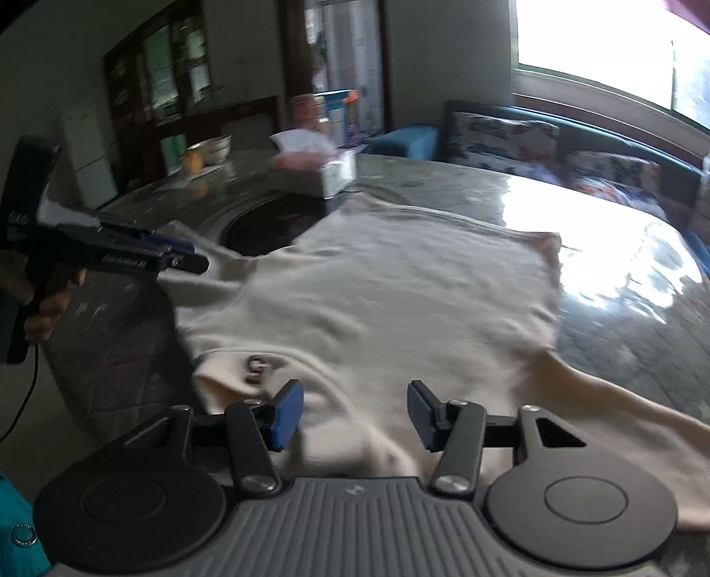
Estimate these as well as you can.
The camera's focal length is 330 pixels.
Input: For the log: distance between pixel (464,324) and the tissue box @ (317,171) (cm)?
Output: 32.3
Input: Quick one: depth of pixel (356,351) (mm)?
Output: 227
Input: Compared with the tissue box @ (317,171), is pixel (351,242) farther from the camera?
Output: no
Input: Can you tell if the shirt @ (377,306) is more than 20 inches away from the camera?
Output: no
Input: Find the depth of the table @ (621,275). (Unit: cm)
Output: 28.2
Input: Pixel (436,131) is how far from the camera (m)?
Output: 1.585
